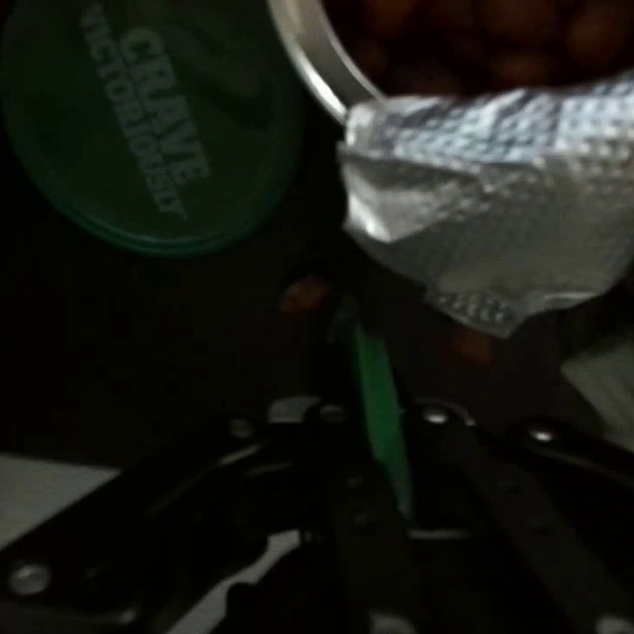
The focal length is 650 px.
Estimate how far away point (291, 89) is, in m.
0.17
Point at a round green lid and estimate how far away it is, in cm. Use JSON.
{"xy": [149, 89], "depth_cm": 17.9}
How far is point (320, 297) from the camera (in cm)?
21.0
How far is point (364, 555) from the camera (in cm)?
8.1
